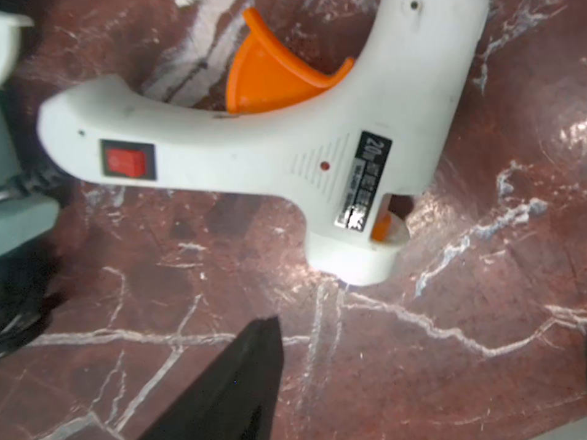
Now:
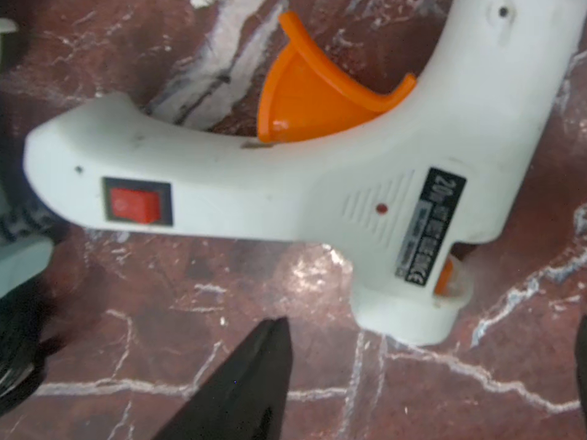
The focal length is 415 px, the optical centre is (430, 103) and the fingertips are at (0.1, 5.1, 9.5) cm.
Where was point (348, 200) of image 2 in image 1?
[297, 158]
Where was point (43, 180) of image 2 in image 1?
[53, 141]
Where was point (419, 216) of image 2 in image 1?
[355, 172]
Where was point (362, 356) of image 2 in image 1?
[322, 306]
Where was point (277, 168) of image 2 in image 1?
[240, 133]
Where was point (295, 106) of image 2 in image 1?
[257, 84]
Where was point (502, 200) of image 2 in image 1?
[423, 159]
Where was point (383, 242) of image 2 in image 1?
[326, 193]
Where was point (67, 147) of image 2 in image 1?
[72, 114]
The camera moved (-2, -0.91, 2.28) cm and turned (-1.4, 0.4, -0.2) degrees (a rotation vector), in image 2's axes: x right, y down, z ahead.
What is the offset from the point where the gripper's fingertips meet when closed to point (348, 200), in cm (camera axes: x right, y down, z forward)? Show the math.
Match in image 1: (297, 158)
Lens distortion: small
Corrected for the turn = (297, 158) rotated by (1.4, -0.4, 0.2) degrees = (294, 147)
Shift in x = 294 − 348 = -54 px
Pixels from centre = 294 − 430 = -136 px
Depth = (focal length × move right − pixels from centre × move ahead) ÷ shift = (415 × (-2) − (-136) × 2.28) ÷ (-54) = (-830 − (-310.08)) ÷ (-54) = -519.92 ÷ (-54) = 9.6 cm
Right of the camera ≈ -1.9 cm
Down from the camera ≈ 2.1 cm
Offset = (right, down, depth) − fingertips = (-1.9, 2.1, 9.6) − (0.1, 5.1, 9.5) = (-2.0, -3.0, 0.1) cm
Would the fingertips close on that exact spot? no
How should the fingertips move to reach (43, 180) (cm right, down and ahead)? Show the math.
Match in image 1: (53, 141)
Lens distortion: small
Corrected for the turn = (53, 141) rotated by (1.4, -0.4, 0.2) degrees = (48, 130)
Shift in y = 130 − 180 = -50 px
Pixels from centre = 130 − 103 = 27 px
Depth = (focal length × move down − pixels from centre × move ahead) ÷ shift = (415 × (-0.91) − 27 × 2.28) ÷ (-50) = (-377.65 − 61.56) ÷ (-50) = -439.21 ÷ (-50) = 8.8 cm
Right of the camera = (x − centre x) × depth ÷ focal length = (43 − 430) × 8.8 ÷ 415 = -8.2 cm
Down from the camera = (y − centre y) × depth ÷ focal length = (180 − 103) × 8.8 ÷ 415 = 1.6 cm
Offset = (right, down, depth) − fingertips = (-8.2, 1.6, 8.8) − (0.1, 5.1, 9.5) = (-8.3, -3.5, -0.7) cm
Would the fingertips close on that exact spot? no
